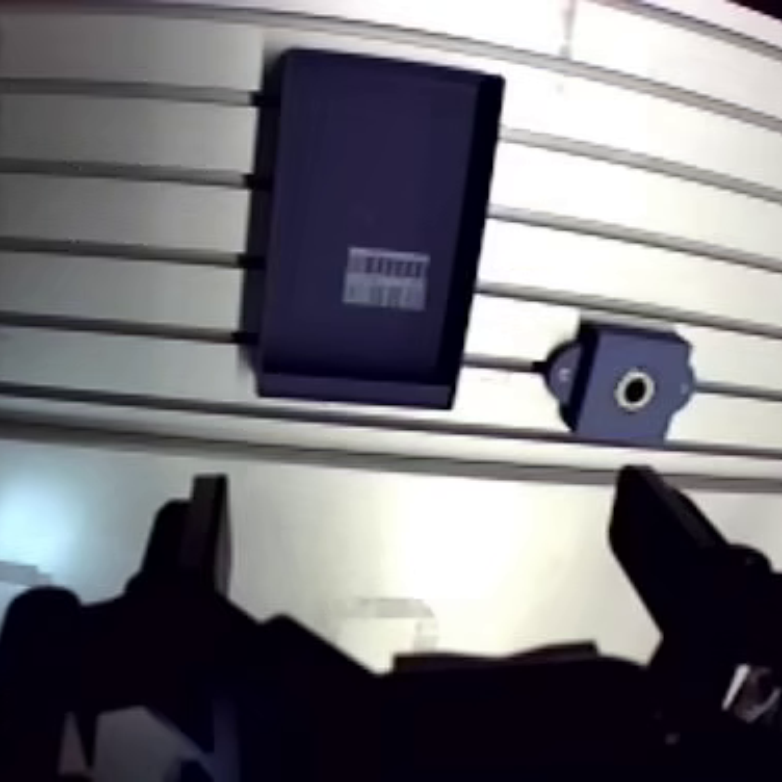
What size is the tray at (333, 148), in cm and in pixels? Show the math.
True span ~ 21.0 cm
Edges: (346, 403), (385, 60)
Span in the image = sqrt((385 - 346)**2 + (403 - 60)**2) = 345 px
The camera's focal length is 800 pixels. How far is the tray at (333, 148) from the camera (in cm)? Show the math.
Depth = focal length * true span / span in the image = 800 * 21.0 / 345 = 48.7 cm
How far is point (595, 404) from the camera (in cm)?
50.6
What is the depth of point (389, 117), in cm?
44.5
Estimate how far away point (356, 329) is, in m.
0.498
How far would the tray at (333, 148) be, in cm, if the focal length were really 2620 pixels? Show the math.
Depth = focal length * true span / span in the image = 2620 * 21.0 / 345 = 159.5 cm
